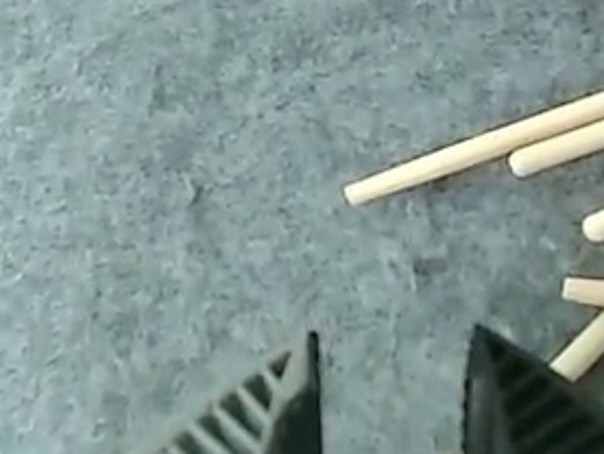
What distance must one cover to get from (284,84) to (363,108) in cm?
2.2

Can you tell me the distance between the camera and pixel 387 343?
0.670ft

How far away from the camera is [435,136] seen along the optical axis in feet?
0.72

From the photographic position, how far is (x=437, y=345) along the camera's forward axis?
20.0 cm

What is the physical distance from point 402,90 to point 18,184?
10.0 cm

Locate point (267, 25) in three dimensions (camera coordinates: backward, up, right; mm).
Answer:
(-248, 51, -9)

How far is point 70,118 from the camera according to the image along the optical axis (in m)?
0.26

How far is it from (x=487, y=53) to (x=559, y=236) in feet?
0.16

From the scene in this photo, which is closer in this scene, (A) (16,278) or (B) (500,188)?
(B) (500,188)

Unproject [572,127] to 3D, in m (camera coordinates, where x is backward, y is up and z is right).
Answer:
(-0.204, 0.021, 0.057)

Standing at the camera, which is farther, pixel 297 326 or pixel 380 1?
pixel 380 1

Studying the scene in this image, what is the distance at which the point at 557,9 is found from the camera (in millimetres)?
221

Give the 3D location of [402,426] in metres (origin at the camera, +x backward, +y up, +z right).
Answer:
(-0.196, -0.040, 0.020)

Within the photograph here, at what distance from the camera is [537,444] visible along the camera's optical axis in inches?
4.21

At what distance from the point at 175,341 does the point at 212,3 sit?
0.297ft

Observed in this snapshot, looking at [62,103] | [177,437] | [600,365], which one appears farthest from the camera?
[62,103]

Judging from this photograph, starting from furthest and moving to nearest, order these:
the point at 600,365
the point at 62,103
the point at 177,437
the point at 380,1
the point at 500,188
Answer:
the point at 62,103 > the point at 380,1 > the point at 500,188 > the point at 600,365 > the point at 177,437

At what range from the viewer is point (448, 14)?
231mm

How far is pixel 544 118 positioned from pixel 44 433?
0.13 m

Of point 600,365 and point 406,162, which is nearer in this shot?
point 600,365

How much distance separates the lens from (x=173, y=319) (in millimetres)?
224

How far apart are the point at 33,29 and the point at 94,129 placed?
1.65 inches

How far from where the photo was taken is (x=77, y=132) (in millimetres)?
255
